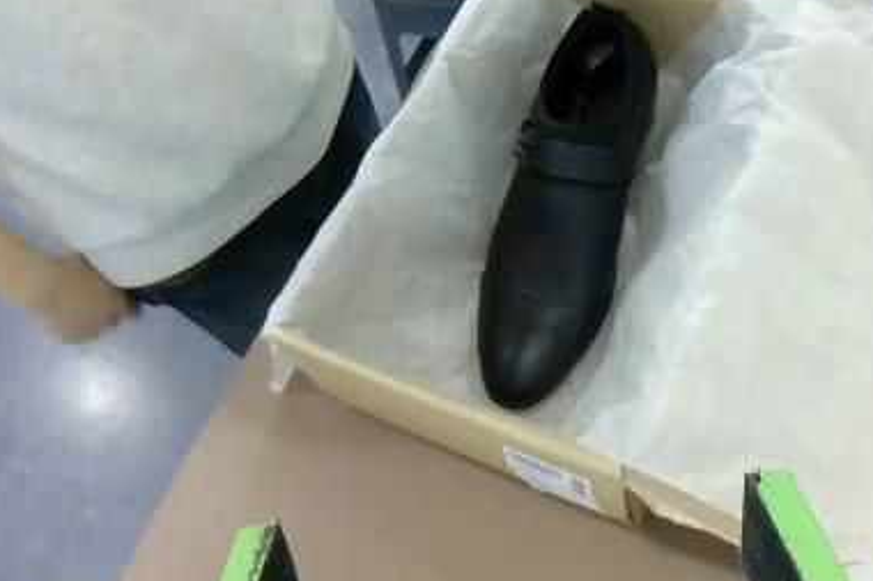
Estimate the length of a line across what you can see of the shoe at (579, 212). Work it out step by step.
Physical size ≈ 7.3 cm
Edges: (507, 195), (621, 223)
Size in pixels = √((621 − 507)² + (223 − 195)²) = 117 px
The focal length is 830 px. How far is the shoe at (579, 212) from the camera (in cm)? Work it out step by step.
Depth = focal length × physical size / size in pixels = 830 × 7.3 / 117 = 51.8 cm
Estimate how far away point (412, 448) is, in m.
0.526
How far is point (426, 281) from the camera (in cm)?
54.1
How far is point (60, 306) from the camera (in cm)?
68.0
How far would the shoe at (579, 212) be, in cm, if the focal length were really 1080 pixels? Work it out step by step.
Depth = focal length × physical size / size in pixels = 1080 × 7.3 / 117 = 67.4 cm
